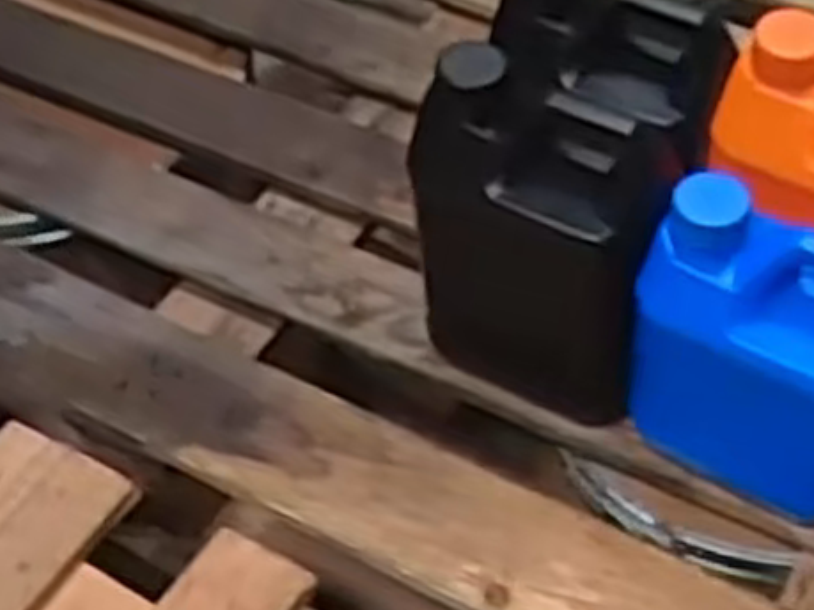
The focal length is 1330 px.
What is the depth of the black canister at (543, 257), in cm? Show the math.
Edge pixels: (454, 44), (615, 423)
Physical size ≈ 25.9 cm
Apparent size = √((615 − 454)² + (423 − 44)²) = 412 px
Depth = focal length × physical size / apparent size = 1330 × 25.9 / 412 = 83.6 cm
